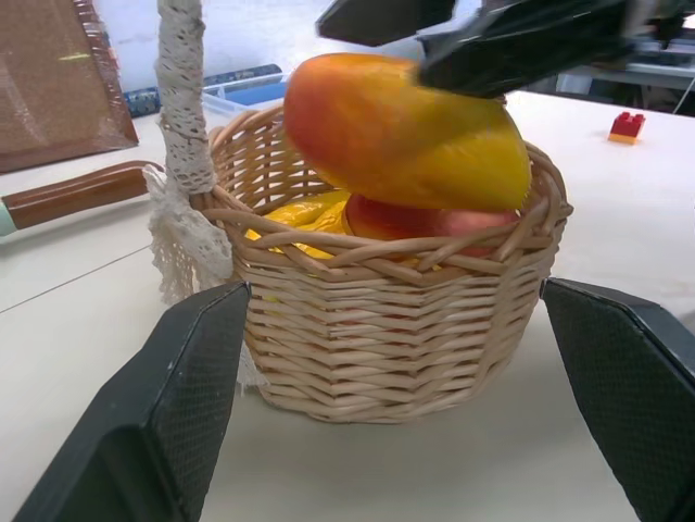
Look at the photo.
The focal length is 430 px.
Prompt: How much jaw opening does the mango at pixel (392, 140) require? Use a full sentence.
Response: A grasp on the mango at pixel (392, 140) requires a jaw opening of about 2 inches.

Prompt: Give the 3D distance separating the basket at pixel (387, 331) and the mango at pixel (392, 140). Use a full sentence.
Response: The direct distance between the basket at pixel (387, 331) and the mango at pixel (392, 140) works out to 3 inches.

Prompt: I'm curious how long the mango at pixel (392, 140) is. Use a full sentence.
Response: The longest side of the mango at pixel (392, 140) is approximately 4 inches.

